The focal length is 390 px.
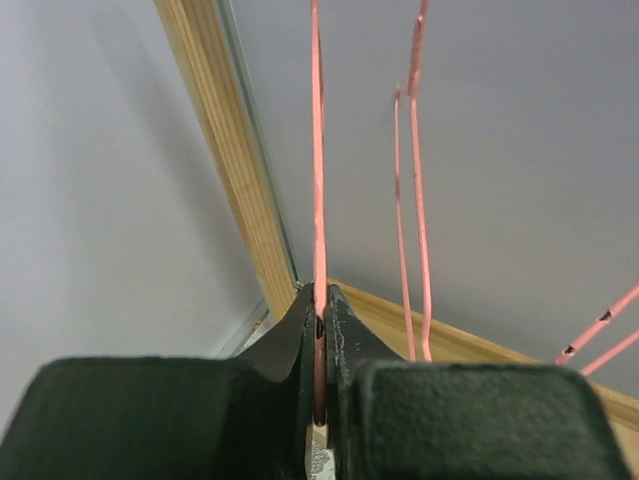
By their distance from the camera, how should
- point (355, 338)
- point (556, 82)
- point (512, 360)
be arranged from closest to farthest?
1. point (355, 338)
2. point (556, 82)
3. point (512, 360)

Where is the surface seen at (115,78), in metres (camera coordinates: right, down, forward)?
(-0.222, -0.178, 0.414)

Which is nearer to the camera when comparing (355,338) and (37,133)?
(355,338)

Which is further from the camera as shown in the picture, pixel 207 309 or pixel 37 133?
pixel 207 309

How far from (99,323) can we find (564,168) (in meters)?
0.55

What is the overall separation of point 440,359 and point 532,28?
46.1 centimetres

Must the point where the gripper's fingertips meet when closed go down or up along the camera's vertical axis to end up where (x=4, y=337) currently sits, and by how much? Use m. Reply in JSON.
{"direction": "down", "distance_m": 0.075}

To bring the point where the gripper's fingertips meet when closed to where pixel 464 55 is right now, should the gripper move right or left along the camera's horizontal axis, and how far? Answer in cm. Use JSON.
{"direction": "right", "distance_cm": 13.7}

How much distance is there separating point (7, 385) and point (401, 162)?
0.50m

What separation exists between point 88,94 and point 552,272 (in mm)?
564

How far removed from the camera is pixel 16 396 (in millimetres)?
414

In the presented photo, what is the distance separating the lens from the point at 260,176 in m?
0.45

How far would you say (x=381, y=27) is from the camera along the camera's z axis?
396 mm

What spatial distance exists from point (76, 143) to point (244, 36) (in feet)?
0.79

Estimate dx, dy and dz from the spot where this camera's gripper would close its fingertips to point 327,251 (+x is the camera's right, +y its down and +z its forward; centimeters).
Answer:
(0.9, -0.6, 55.1)

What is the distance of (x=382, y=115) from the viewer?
18.23 inches

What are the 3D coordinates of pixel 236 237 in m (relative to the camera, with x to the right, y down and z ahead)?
(-0.146, -0.012, 0.657)

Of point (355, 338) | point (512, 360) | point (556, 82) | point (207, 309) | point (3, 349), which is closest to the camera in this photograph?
point (355, 338)

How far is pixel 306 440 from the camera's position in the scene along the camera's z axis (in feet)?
0.19

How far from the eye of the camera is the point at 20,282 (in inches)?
15.23

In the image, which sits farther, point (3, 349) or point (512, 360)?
point (512, 360)

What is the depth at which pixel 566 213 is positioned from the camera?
422 millimetres

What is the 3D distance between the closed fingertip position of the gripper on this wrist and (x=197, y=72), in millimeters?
284

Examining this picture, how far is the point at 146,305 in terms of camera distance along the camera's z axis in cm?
53.1

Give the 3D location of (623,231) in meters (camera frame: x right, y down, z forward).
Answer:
(0.312, -0.014, 0.402)

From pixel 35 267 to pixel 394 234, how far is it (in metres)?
0.45

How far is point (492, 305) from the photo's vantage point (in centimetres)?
57.2
